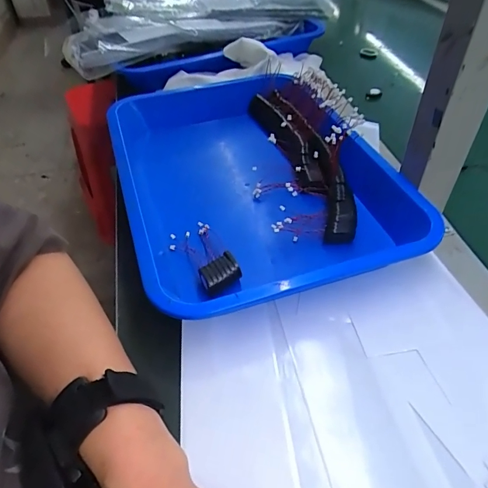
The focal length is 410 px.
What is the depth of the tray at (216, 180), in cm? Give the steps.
Edge pixels: (141, 279), (439, 211)
True size: about 34.5 cm
Size in the image = sqrt((439 - 141)^2 + (279 - 211)^2) = 306 px
Depth = focal length * true size / size in the image = 410 * 34.5 / 306 = 46.2 cm
